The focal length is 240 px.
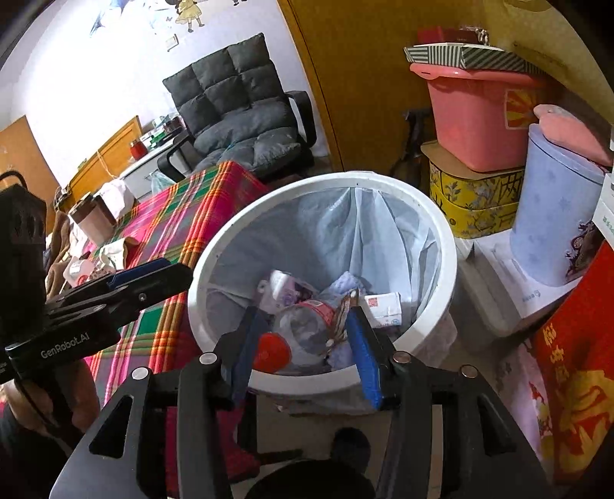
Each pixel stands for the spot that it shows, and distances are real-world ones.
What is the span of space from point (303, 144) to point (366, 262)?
45.0 cm

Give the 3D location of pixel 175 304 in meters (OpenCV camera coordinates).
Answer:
(-0.128, 0.051, 0.215)

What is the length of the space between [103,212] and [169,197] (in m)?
0.203

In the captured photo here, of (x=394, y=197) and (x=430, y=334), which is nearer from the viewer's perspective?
(x=430, y=334)

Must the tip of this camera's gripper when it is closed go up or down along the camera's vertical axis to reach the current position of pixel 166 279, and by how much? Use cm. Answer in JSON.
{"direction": "up", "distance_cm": 2.2}

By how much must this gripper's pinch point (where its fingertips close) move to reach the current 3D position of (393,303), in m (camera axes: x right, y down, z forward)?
(0.091, 0.011, 0.090)

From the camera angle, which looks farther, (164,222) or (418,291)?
(164,222)

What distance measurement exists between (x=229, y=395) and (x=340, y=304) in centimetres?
17.1

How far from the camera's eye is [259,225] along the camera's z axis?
289 millimetres

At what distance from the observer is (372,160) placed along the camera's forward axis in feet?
1.804

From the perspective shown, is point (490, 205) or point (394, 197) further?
point (490, 205)

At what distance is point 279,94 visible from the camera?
0.754 metres

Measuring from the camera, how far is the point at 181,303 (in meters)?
0.215

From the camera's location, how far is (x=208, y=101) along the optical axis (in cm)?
71.2

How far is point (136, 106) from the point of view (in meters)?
1.004

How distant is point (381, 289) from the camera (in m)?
0.302

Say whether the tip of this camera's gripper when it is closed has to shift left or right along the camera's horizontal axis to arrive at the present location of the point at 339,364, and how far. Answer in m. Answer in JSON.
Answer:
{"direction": "right", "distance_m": 0.027}

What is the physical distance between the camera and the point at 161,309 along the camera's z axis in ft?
0.713

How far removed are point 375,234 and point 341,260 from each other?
61 mm

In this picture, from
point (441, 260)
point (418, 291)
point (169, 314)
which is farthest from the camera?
point (418, 291)

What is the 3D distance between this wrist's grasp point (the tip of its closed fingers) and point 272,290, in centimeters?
13.7

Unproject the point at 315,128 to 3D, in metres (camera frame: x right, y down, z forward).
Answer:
(0.048, -0.420, 0.704)

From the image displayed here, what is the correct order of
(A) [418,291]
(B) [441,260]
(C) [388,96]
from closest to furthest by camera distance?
(B) [441,260]
(A) [418,291]
(C) [388,96]

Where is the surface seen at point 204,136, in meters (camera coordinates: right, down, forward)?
(-0.383, -0.468, 0.796)

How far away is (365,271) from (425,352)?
153 mm

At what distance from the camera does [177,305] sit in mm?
213

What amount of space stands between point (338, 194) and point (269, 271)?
0.130 m
